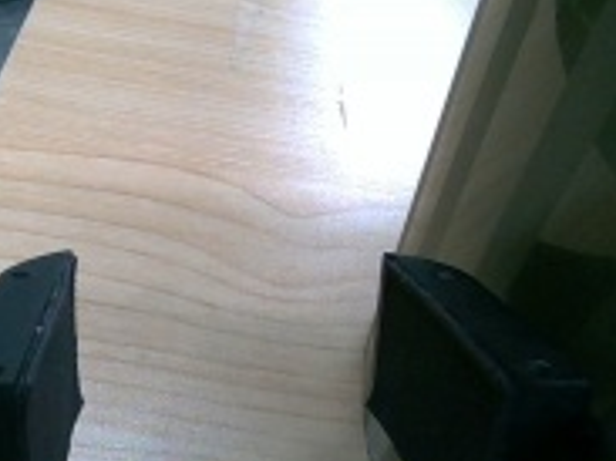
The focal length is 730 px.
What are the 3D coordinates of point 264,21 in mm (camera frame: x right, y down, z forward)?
(-17, -74, 264)

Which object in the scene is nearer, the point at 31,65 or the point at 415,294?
the point at 415,294

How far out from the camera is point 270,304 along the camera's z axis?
0.177 m

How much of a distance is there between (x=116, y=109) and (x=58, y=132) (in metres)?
0.020

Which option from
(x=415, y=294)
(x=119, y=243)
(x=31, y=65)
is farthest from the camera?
(x=31, y=65)

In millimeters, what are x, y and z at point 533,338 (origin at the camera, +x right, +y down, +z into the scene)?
(24, 12, 85)

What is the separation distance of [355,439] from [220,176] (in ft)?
0.273

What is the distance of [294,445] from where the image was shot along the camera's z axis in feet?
0.500

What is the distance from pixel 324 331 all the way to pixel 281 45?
0.393ft

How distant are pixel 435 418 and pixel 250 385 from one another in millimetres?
77

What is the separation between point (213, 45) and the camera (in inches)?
9.77

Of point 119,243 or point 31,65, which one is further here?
point 31,65

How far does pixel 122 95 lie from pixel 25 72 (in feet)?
0.107

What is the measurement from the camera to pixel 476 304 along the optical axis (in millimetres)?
92

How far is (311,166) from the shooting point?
0.215 m

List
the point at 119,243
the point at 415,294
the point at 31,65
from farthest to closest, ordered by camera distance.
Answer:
the point at 31,65 → the point at 119,243 → the point at 415,294

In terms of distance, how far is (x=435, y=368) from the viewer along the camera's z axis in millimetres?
89

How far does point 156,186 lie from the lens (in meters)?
0.196

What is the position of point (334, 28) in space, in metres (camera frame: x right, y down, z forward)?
(0.008, -0.072, 0.270)

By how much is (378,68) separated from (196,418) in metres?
0.149

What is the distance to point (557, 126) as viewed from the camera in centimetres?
9.0

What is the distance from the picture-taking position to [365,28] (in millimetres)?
274
